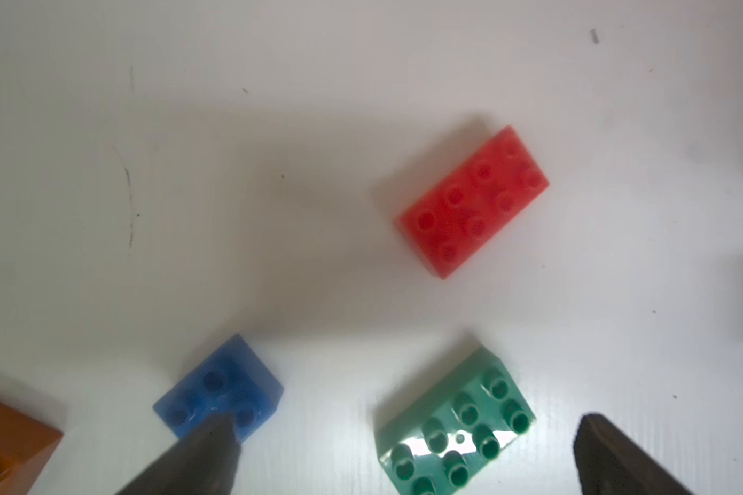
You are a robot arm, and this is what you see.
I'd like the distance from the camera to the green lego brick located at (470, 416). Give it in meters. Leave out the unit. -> 0.150
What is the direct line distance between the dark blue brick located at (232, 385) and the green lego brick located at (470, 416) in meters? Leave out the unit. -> 0.095
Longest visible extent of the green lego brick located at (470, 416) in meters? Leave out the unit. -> 0.061
